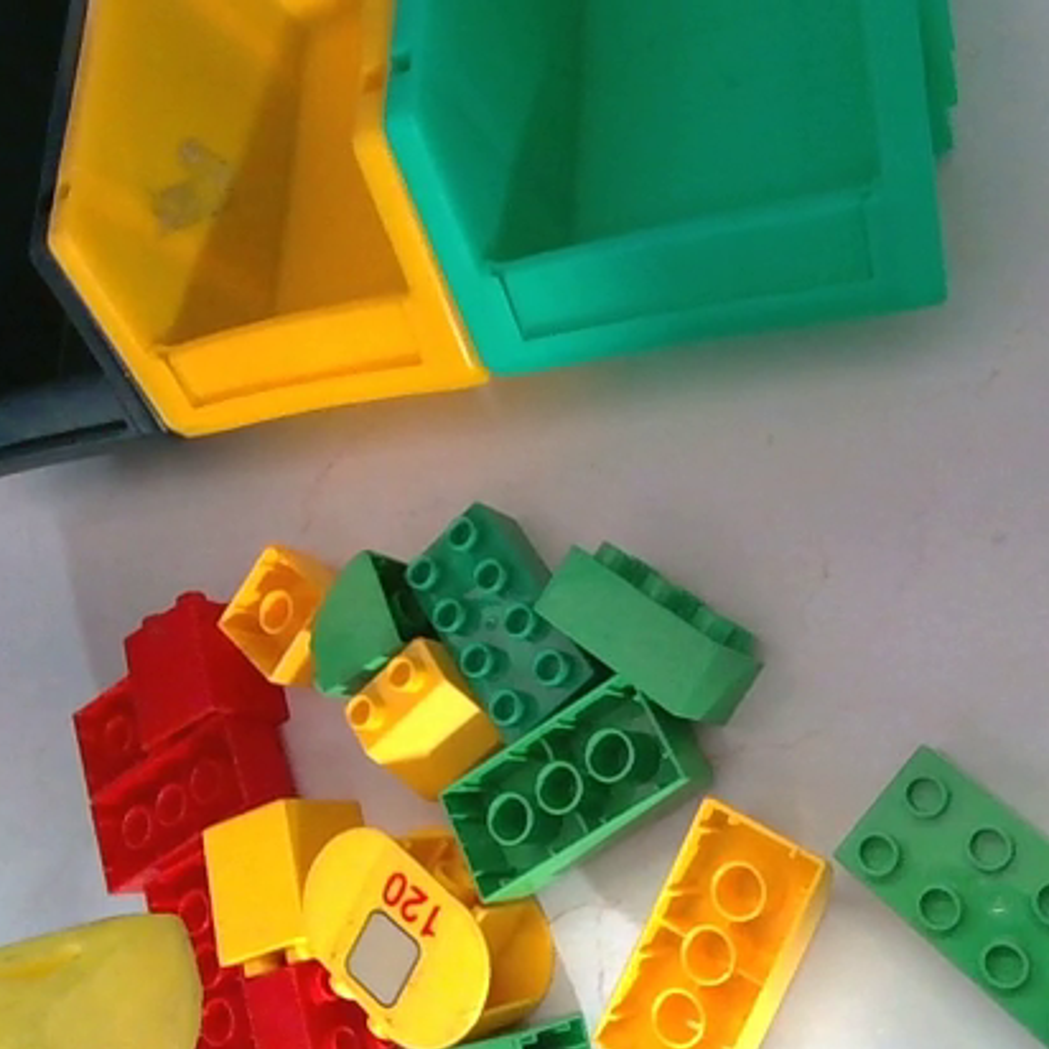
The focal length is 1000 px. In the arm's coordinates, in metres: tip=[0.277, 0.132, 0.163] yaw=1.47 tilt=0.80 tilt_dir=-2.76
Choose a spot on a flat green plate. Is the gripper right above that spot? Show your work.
Flat green plate: pixel (989, 902)
Spot straight below the gripper: (907, 899)
Offset right in the picture ≈ 0.016 m
Offset up in the picture ≈ 0.000 m
Picture right, in the arm's axes = (cos(yaw), sin(yaw)) = (cos(1.47), sin(1.47)) = (0.101, 0.995)
Picture up, in the arm's axes = (-sin(yaw), cos(yaw)) = (-0.995, 0.101)
Move = offset right · picture right + offset up · picture up = 0.016 · (0.101, 0.995) + 0.000 · (-0.995, 0.101) = (0.002, 0.016) m
Goal = tip + move = (0.277, 0.132) + (0.002, 0.016) = (0.279, 0.148) m
Length of the move = √(0.002² + 0.016²) = 0.016 m
Lined up (within 0.02 m)? 0.016 < 0.02, so yes
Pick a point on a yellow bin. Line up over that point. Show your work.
Yellow bin: pixel (238, 230)
Spot straight below the gripper: (907, 899)
Offset right in the picture ≈ -0.210 m
Offset up in the picture ≈ 0.211 m
Picture right, in the arm's axes = (cos(yaw), sin(yaw)) = (cos(1.47), sin(1.47)) = (0.101, 0.995)
Picture up, in the arm's axes = (-sin(yaw), cos(yaw)) = (-0.995, 0.101)
Move = offset right · picture right + offset up · picture up = -0.210 · (0.101, 0.995) + 0.211 · (-0.995, 0.101) = (-0.231, -0.188) m
Goal = tip + move = (0.277, 0.132) + (-0.231, -0.188) = (0.046, -0.056) m
Length of the move = √((-0.231)² + (-0.188)²) = 0.298 m
Already lined up (within 0.02 m)? 0.298 ≥ 0.02, so no
